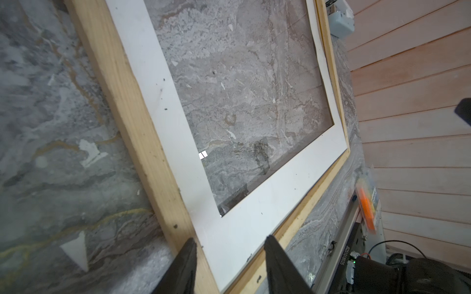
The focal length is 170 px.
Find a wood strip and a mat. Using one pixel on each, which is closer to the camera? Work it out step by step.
Wood strip: at (127, 102), depth ≈ 9.2 cm
Mat: at (163, 76), depth ≈ 11.6 cm
Depths: 9.2 < 11.6
Answer: wood strip
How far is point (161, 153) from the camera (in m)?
0.101
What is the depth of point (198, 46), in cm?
13.7
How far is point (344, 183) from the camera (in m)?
0.340
